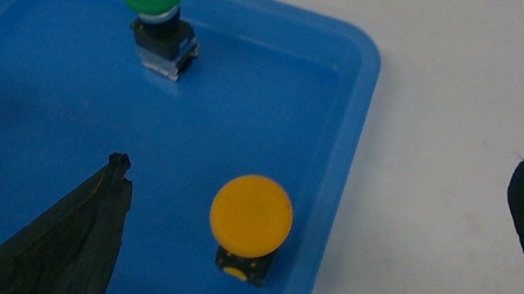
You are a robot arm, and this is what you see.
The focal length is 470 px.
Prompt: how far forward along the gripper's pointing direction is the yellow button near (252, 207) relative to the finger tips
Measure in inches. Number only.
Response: 3.4

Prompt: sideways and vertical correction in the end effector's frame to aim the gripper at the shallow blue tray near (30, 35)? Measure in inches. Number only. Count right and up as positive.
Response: [-8.3, -3.5]

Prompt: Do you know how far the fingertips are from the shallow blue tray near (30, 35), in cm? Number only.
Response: 34.8

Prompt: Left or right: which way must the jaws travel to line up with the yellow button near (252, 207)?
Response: left

